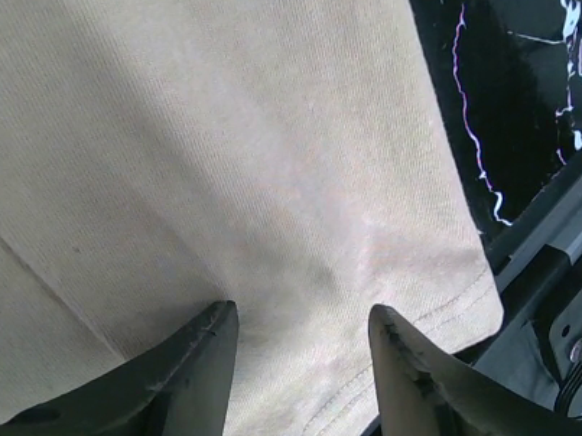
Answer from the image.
Q: Please report the distance between the lens and point (507, 417). Answer in a sentence.
A: Point (507, 417) sits 7.5 cm from the camera.
Q: Which is nearer to the camera, would you say: point (104, 322) or point (295, 276)? Answer in a sentence.
A: Between point (104, 322) and point (295, 276), the one closer to the camera is point (104, 322).
Q: Find the distance between point (327, 49) and the camera. Answer in a sentence.
A: The z-distance from the camera to point (327, 49) is 14.5 cm.
Q: Where along the depth axis is point (358, 36), counting from the camera? Answer in a sentence.
A: Point (358, 36) is at a depth of 14.7 cm.
Q: What distance separates point (327, 49) from point (322, 90)? Answer in a sentence.
A: The direct distance between point (327, 49) and point (322, 90) works out to 1.0 cm.
